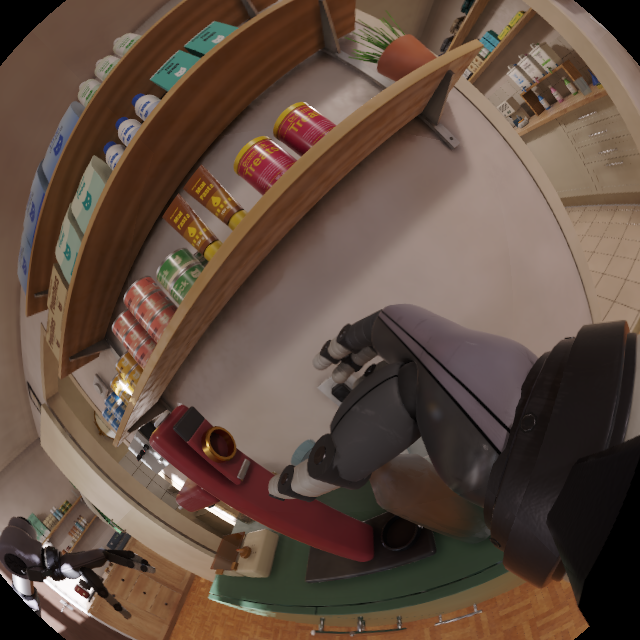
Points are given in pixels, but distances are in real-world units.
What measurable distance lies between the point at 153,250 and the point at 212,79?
0.422m

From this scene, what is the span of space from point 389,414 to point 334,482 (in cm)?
4.0

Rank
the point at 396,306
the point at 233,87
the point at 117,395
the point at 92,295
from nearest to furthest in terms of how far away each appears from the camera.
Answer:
1. the point at 396,306
2. the point at 233,87
3. the point at 92,295
4. the point at 117,395

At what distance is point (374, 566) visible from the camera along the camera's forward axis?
229 millimetres

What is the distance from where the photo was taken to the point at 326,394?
0.561 m

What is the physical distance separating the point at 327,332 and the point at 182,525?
1821 mm

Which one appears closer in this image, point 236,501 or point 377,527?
point 236,501

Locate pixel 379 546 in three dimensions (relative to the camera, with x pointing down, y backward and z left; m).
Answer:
(0.352, -0.259, -0.092)

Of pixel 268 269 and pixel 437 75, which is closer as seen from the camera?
pixel 437 75

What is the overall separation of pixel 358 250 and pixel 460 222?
23.0cm

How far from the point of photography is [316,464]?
8.7 cm

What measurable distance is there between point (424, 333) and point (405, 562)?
0.368 m

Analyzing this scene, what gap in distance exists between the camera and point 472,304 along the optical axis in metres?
0.475

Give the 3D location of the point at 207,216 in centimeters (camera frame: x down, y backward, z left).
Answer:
(-22.9, -47.2, 24.9)

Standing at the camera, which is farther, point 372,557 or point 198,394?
point 198,394

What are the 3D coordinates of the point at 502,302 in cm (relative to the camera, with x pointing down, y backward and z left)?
(-4.1, -46.4, -42.6)

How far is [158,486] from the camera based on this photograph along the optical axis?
145.5cm

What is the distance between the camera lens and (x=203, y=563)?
1.081 m

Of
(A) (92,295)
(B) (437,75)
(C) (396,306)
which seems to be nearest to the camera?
(C) (396,306)

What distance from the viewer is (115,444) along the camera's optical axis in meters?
0.471

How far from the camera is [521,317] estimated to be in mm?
468

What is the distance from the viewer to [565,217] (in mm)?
369

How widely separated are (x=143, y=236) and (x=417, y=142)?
65.4cm
